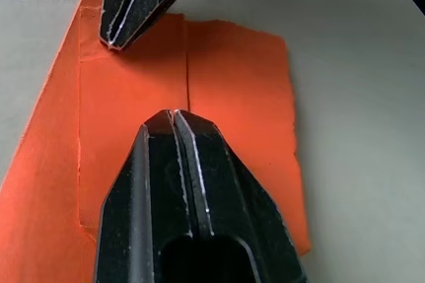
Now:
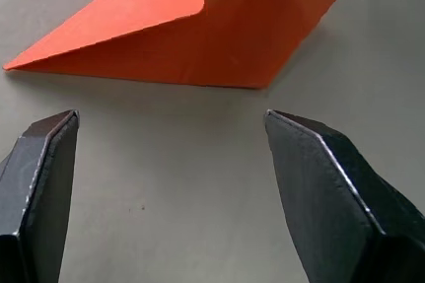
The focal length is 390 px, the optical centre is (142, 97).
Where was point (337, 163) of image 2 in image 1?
on the gripper
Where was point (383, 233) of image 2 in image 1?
on the gripper
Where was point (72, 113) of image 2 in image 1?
on the gripper
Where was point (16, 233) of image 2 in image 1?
on the gripper
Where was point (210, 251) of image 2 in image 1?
out of view
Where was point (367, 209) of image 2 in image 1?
on the gripper
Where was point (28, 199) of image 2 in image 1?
on the gripper
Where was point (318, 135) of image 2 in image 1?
on the gripper
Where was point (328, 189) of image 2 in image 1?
on the gripper
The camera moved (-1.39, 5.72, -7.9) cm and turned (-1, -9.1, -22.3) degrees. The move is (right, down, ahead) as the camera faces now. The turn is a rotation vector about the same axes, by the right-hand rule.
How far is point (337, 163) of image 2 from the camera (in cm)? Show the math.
In image 1: it moves with the camera, so can't triangulate
Depth by eye ≈ 6.8 cm
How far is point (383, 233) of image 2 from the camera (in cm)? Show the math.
In image 1: it moves with the camera, so can't triangulate
Depth by eye ≈ 5.7 cm
